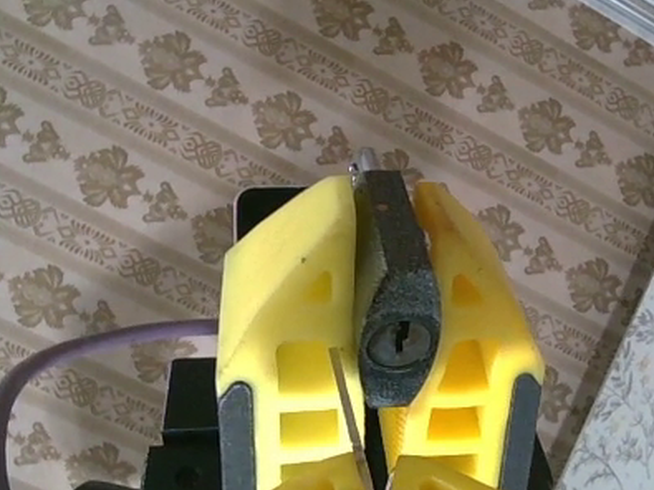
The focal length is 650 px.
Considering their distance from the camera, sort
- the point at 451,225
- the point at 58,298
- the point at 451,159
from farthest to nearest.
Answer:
1. the point at 451,159
2. the point at 58,298
3. the point at 451,225

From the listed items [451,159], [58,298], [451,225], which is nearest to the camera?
[451,225]

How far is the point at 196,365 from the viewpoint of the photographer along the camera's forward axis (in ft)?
0.583

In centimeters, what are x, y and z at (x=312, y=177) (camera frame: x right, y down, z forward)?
(-1.6, -7.4, 72.2)

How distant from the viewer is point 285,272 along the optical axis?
108 mm

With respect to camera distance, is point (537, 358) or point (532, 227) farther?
point (532, 227)

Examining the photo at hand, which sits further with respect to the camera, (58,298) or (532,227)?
(532,227)

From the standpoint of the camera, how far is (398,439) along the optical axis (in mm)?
123

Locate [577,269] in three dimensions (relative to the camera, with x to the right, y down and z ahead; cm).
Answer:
(29.6, 2.8, 74.7)

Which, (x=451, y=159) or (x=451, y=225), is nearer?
(x=451, y=225)

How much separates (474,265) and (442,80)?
667mm

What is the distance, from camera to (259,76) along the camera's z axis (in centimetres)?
71.9

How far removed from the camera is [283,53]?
2.368ft

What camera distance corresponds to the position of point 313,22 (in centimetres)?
72.5

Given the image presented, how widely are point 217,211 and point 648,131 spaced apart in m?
0.520

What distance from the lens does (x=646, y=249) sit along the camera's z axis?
756 mm

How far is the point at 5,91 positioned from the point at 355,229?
691 mm

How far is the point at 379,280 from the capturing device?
3.91 inches

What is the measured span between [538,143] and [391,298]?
0.701 metres

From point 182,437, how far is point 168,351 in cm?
56.0

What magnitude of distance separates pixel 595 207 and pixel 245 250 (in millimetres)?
711

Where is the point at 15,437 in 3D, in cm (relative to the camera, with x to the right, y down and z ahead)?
(-32.1, 19.9, 68.5)

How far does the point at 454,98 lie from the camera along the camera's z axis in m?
0.738
